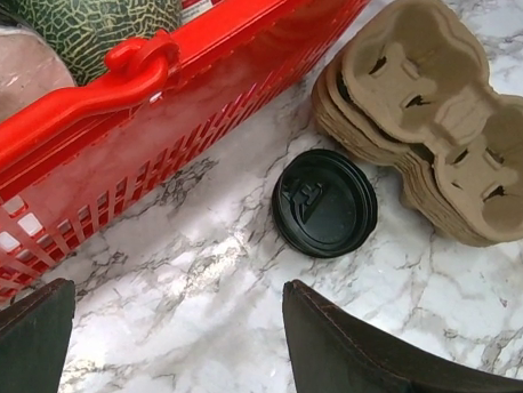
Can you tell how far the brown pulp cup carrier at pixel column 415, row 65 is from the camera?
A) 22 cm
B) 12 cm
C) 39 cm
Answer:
C
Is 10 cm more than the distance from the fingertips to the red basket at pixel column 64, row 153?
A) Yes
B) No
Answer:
A
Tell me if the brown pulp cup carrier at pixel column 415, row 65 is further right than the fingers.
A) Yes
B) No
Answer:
A
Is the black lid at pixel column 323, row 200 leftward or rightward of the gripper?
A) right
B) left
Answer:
A
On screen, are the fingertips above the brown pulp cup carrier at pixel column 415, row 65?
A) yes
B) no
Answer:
B
